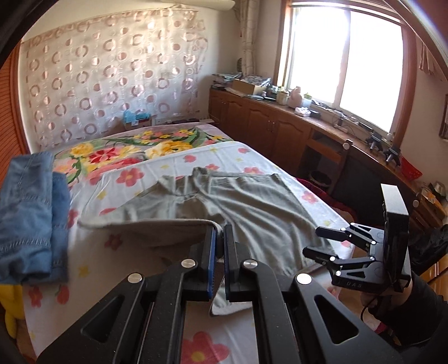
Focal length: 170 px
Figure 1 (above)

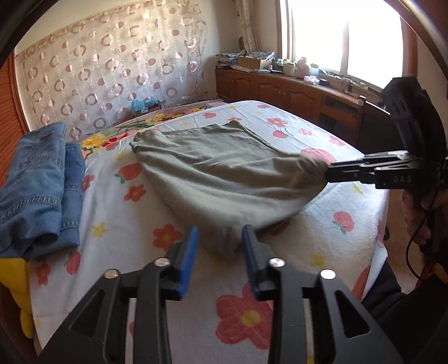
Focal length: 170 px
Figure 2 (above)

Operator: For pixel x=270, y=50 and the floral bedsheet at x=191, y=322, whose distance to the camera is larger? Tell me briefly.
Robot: Pixel x=270, y=50 sits farther back.
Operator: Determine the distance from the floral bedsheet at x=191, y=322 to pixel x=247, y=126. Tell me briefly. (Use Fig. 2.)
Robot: Roughly 0.4 meters in a straight line.
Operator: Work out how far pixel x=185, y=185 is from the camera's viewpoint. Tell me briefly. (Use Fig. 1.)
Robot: About 0.4 meters from the camera.
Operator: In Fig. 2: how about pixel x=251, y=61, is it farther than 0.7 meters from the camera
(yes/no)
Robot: Yes.
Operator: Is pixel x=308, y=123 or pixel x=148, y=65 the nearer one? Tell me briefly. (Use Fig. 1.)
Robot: Pixel x=308, y=123 is closer to the camera.
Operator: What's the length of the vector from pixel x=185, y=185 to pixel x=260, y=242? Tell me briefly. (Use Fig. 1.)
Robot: roughly 0.2 meters
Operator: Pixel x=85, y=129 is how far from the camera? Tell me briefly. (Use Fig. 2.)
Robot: 1.5 meters from the camera.
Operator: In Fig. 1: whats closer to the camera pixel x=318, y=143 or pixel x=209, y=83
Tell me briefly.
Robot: Pixel x=318, y=143 sits closer.
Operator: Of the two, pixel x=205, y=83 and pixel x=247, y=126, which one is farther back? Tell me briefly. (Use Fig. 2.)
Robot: The farther one is pixel x=205, y=83.
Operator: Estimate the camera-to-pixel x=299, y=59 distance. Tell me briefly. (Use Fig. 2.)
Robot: Around 1.3 meters.
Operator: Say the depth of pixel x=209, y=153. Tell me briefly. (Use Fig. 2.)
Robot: The camera is 0.3 meters from pixel x=209, y=153.
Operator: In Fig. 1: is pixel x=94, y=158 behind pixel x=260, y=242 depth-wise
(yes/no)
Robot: Yes.
